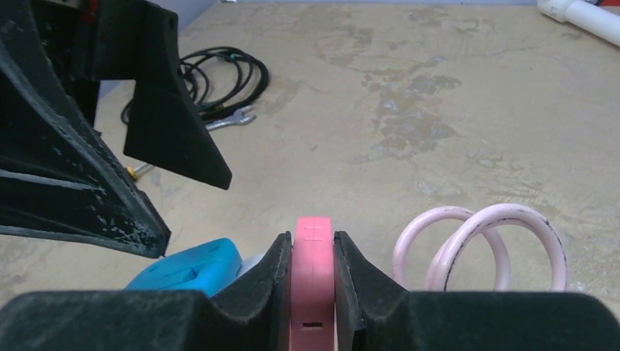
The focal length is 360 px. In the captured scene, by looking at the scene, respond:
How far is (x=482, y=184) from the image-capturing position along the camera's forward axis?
13.22 inches

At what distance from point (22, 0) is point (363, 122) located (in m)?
0.349

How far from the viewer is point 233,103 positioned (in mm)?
539

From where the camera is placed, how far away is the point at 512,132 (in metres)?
0.363

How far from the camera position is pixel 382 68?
49.3cm

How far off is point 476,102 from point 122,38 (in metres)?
0.356

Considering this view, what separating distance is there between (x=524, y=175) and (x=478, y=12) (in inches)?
11.95

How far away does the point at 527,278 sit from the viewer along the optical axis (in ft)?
0.897

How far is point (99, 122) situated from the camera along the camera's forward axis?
61.8cm

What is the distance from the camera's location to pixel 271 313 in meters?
0.067

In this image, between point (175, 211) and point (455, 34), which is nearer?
point (175, 211)

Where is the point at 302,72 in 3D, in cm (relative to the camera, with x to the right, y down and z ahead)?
(-1.0, -15.3, 53.9)

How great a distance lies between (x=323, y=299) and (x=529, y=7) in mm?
550

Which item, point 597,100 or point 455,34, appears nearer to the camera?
point 597,100

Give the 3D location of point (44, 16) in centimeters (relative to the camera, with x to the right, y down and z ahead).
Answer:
(-12.8, -7.7, 17.5)

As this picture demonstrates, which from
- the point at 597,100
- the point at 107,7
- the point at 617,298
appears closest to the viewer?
the point at 107,7

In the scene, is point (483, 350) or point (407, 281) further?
point (407, 281)

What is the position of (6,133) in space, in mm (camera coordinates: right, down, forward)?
(-112, -15, 134)

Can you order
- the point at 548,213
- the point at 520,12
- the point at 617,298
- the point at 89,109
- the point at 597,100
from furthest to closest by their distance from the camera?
1. the point at 520,12
2. the point at 597,100
3. the point at 548,213
4. the point at 617,298
5. the point at 89,109

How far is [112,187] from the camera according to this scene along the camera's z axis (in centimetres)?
14.1

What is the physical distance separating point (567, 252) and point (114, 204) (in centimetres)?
31.4

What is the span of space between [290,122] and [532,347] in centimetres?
45.3

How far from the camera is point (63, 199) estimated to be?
0.468ft
